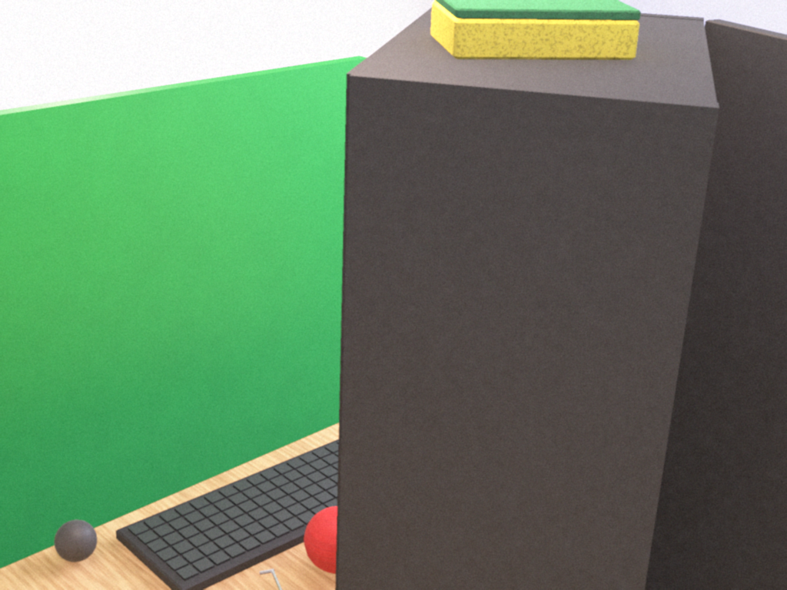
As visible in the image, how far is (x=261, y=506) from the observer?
48.81 inches

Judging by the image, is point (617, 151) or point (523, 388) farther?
point (523, 388)

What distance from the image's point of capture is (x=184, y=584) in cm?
111.4

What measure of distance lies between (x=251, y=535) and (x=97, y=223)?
41.8 centimetres

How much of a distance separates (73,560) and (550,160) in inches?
29.92

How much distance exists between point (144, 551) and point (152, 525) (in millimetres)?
43

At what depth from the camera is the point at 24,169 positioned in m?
1.243

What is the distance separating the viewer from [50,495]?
4.614ft

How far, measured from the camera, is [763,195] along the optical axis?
0.816 metres

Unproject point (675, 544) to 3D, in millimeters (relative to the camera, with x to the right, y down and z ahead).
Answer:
(242, 214, 966)

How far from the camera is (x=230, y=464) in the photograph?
161.1 centimetres

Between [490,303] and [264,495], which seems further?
[264,495]

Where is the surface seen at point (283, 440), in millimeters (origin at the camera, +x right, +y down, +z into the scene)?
(-164, 216, 1672)

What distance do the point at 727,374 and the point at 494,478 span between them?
27.9cm

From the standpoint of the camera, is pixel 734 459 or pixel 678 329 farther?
pixel 734 459

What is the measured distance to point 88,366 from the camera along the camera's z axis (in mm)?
1386

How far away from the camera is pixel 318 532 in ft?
3.722
